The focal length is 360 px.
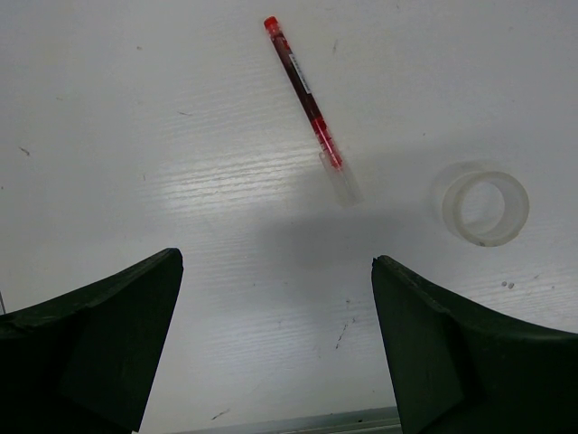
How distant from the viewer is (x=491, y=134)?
0.811ft

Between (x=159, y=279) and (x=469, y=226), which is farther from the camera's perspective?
(x=469, y=226)

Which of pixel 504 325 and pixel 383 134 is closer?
pixel 504 325

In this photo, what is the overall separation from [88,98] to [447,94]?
26.0 centimetres

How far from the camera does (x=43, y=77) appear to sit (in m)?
0.260

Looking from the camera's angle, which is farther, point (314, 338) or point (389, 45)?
point (314, 338)

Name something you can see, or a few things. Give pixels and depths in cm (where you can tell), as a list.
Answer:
- tape ring (480, 203)
- red pen (304, 94): 24.6 cm

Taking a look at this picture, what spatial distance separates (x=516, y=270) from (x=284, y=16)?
24.6 cm

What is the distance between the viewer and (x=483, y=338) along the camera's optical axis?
2.51 inches

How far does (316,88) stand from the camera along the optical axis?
9.86 inches

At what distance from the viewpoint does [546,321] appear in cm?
25.9

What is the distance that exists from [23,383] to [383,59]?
0.257m

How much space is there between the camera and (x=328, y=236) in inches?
10.28

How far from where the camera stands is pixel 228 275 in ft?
0.881

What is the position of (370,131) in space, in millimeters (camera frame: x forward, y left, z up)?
(252, -58, 63)

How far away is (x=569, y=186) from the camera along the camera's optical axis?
24.8 centimetres

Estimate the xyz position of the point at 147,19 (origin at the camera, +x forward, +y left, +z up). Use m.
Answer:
(0.252, 0.101, 0.144)

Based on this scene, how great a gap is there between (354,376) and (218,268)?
0.439 ft
